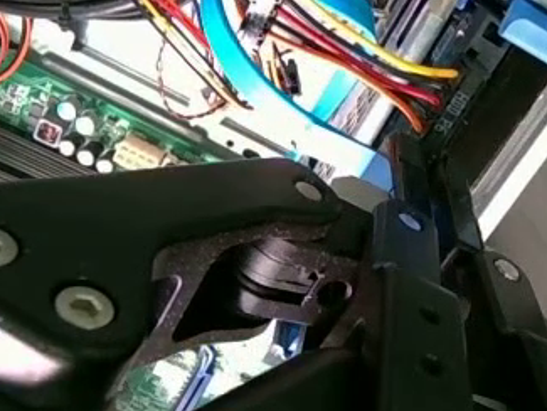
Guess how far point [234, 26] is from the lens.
15.5 centimeters

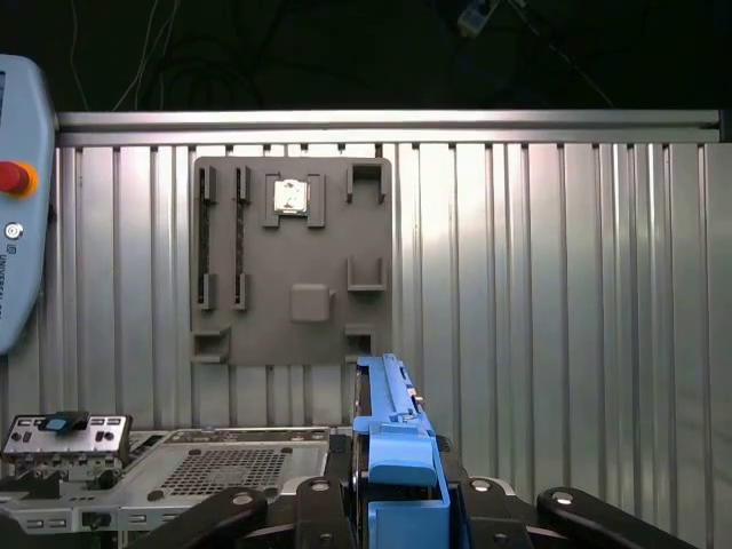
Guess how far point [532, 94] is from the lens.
134.4 centimeters

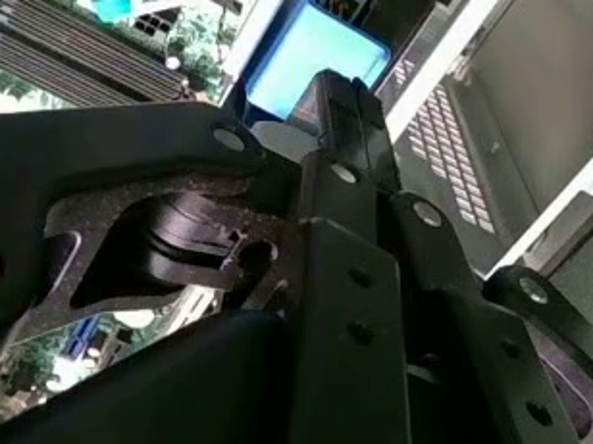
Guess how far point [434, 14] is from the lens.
16.1 centimeters

